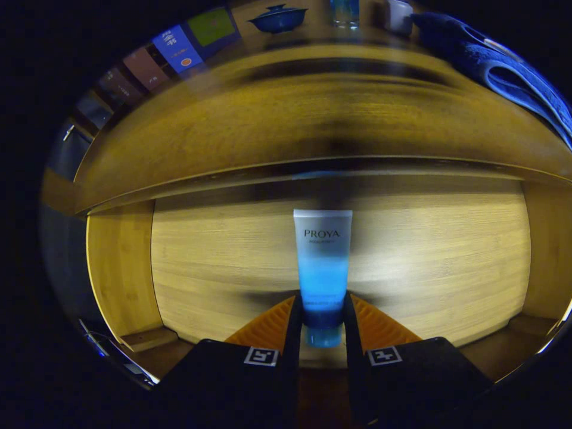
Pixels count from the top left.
Depth reading at the spot at column 219, row 280? Answer: About 0.153 m.
Depth reading at the spot at column 483, row 287? Answer: About 0.091 m.
Depth reading at the spot at column 394, row 301? Answer: About 0.116 m.
Depth reading at the spot at column 328, row 361? Answer: About 0.129 m.
Depth reading at the spot at column 172, row 300? Answer: About 0.170 m.
Depth reading at the spot at column 448, row 288? Answer: About 0.103 m.
How far does the spot at column 329, row 361 lie from the point of view of this shot? Answer: The spot at column 329, row 361 sits about 0.128 m away.
